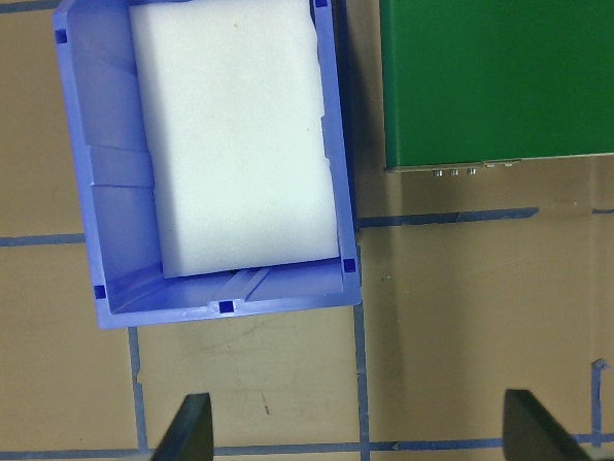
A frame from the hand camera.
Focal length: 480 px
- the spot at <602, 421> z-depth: 48cm.
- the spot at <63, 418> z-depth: 54cm.
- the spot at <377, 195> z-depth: 48cm.
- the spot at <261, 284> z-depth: 41cm.
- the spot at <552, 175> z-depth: 46cm.
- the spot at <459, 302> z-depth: 48cm.
